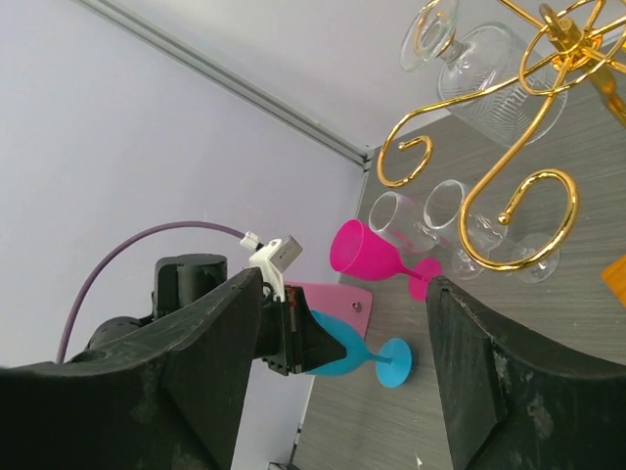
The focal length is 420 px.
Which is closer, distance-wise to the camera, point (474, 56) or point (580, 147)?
point (474, 56)

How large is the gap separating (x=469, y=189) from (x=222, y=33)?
59.4 centimetres

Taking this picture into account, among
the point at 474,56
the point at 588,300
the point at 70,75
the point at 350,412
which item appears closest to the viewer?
the point at 474,56

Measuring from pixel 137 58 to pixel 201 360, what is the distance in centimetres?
89.1

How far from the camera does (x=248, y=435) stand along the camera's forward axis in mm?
862

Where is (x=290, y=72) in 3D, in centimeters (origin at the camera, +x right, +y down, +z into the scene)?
(-4.4, -32.7, 86.0)

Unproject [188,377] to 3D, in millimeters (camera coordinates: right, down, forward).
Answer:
(-24, 28, 86)

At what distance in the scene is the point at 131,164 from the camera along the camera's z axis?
2.672 ft

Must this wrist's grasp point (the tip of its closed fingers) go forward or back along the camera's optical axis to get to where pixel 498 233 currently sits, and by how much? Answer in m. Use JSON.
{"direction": "forward", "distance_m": 0.329}

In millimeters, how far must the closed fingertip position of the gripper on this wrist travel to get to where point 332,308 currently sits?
614

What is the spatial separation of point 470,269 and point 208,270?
385mm

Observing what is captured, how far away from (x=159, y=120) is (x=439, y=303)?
83.5 centimetres

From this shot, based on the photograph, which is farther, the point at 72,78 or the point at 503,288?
the point at 72,78

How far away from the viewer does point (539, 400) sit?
59mm

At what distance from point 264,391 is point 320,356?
0.430 meters

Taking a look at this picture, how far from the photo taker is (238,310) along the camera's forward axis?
0.402 feet

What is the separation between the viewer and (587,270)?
462 millimetres

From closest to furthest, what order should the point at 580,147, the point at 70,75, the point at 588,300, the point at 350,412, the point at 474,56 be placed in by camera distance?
the point at 474,56 → the point at 588,300 → the point at 580,147 → the point at 350,412 → the point at 70,75

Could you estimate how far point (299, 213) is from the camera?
0.986 metres

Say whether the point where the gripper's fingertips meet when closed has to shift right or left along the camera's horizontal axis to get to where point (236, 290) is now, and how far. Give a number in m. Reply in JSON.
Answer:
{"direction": "left", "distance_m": 0.032}

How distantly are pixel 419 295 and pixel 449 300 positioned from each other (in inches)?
23.28

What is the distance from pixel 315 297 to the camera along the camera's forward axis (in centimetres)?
74.5

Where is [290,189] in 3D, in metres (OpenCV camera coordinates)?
(-0.048, -0.104, 0.981)

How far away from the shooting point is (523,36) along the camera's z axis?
61.2cm

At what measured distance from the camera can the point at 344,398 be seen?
75.3cm

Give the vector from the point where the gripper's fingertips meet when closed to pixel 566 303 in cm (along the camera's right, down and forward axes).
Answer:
(28.8, 6.3, 32.0)
